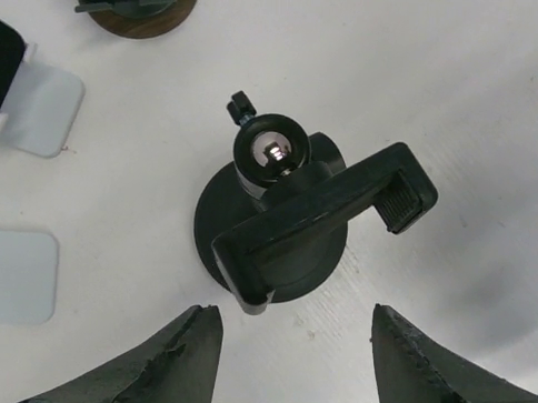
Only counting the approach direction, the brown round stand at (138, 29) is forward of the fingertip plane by 28.2 cm.
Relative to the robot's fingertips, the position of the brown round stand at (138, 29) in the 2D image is higher.
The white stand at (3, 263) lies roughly 29.1 cm from the fingertips.
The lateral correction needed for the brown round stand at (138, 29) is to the left.
